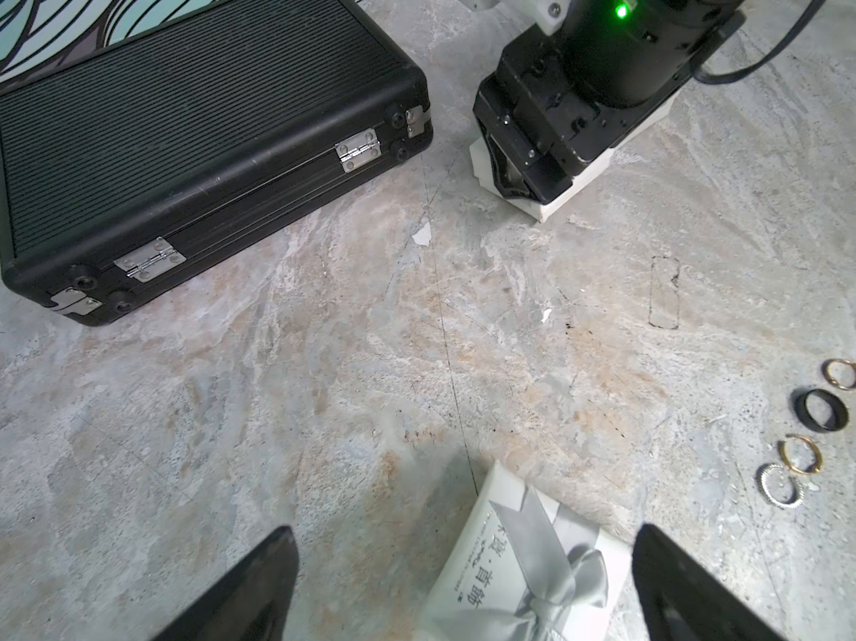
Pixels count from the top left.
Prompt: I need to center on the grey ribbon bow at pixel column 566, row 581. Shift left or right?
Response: right

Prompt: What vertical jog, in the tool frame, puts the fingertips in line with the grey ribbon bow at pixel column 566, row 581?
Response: down by 69 millimetres

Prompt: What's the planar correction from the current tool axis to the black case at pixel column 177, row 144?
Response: left by 200 millimetres; up by 82 millimetres

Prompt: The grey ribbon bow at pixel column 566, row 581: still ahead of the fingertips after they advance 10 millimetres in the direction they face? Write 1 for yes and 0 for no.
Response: 1

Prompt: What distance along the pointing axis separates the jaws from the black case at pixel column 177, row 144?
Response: 219 millimetres

